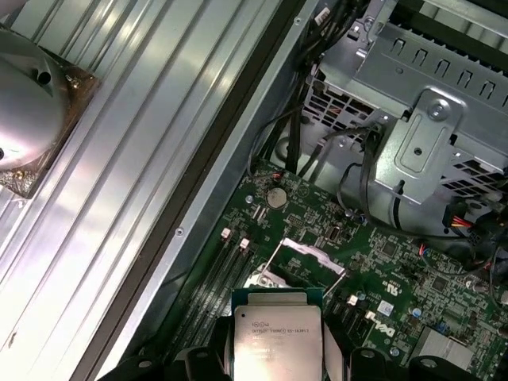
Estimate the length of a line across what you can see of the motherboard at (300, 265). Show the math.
True size: about 27.5 cm
Endpoints: (198, 258), (478, 278)
Size in the image = sqrt((478 - 198)^2 + (278 - 258)^2) = 281 px
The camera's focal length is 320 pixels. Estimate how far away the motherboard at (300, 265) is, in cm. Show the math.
Distance = focal length * true size / size in the image = 320 * 27.5 / 281 = 31.3 cm
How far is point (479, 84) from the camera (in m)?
0.239
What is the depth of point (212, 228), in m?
0.318
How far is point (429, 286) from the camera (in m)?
0.306
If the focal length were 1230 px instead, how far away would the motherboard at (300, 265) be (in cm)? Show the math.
Distance = focal length * true size / size in the image = 1230 * 27.5 / 281 = 120.4 cm
